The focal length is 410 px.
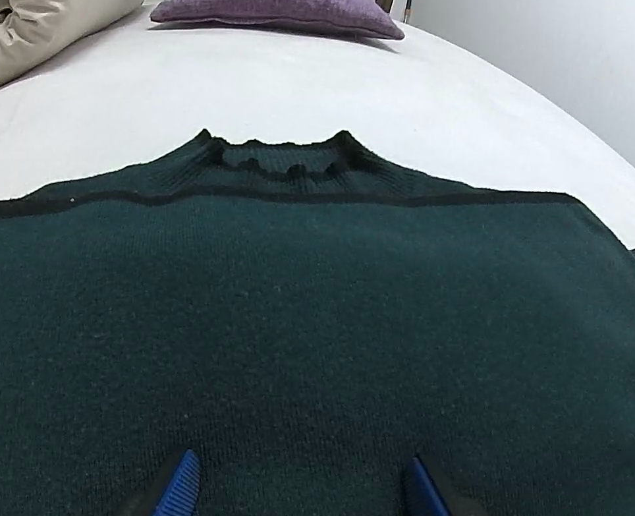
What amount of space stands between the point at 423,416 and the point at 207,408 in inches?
2.73

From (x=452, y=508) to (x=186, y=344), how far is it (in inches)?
3.74

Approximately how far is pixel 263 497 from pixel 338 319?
0.224 ft

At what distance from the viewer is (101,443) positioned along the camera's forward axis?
0.10m

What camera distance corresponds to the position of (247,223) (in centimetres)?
17.6

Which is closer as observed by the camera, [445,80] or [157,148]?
[157,148]

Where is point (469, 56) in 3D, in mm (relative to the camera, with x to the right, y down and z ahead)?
(357, -501, 833)

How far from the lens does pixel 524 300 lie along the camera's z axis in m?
0.18

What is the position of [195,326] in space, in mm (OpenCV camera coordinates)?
(-41, 22, 131)

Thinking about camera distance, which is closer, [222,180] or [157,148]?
[222,180]

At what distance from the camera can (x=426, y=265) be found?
17.6 centimetres

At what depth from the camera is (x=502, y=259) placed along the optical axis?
199 mm

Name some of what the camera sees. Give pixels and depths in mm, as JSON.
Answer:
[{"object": "green sweater", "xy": [232, 326], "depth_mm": 133}]

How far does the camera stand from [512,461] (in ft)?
0.37

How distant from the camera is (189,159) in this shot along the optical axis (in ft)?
0.75

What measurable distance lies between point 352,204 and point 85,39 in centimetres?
61.6

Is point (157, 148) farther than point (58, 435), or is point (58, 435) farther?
point (157, 148)

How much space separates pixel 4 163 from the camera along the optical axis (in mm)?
228
